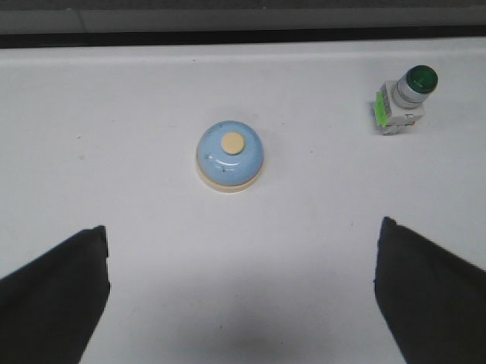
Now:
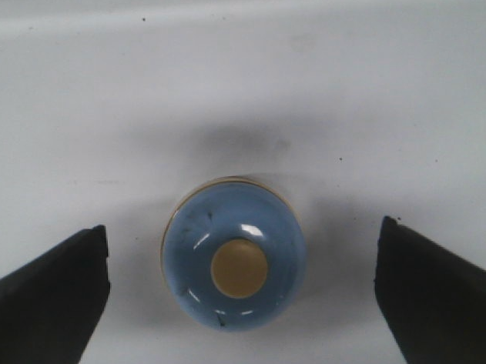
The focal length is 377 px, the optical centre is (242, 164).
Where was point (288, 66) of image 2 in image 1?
[258, 82]
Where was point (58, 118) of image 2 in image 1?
[151, 97]
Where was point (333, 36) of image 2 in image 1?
[280, 71]
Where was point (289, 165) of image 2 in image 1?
[258, 124]
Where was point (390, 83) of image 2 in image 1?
[307, 92]
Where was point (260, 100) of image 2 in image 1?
[245, 95]
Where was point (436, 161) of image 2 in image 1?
[330, 127]
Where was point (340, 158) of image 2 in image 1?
[283, 123]
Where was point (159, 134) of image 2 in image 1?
[197, 107]
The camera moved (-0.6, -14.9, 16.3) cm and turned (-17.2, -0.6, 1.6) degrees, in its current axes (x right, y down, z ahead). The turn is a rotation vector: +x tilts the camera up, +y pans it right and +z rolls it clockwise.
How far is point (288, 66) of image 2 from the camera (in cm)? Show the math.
Match in image 1: (258, 82)
Lens distortion: small
Without the rotation = (258, 82) rotated by (17.2, 0.6, -1.6) degrees = (260, -50)
Disparity in y = -50 - 66 = -116 px
Pixels from centre = -50 - 164 = -214 px
Depth = (focal length * move down - pixels from centre * move ahead) / disparity = (377 * (-14.9) - (-214) * 16.3) / (-116) = (-5617.3 - (-3488.2)) / (-116) = -2129.1 / (-116) = 18.4 cm
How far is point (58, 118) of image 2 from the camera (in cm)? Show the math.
Match in image 1: (151, 97)
Lens distortion: small
Without the rotation = (151, 97) rotated by (17.2, 0.6, -1.6) degrees = (142, -27)
Disparity in y = -27 - 118 = -145 px
Pixels from centre = -27 - 164 = -191 px
Depth = (focal length * move down - pixels from centre * move ahead) / disparity = (377 * (-14.9) - (-191) * 16.3) / (-145) = (-5617.3 - (-3113.3)) / (-145) = -2504 / (-145) = 17.3 cm
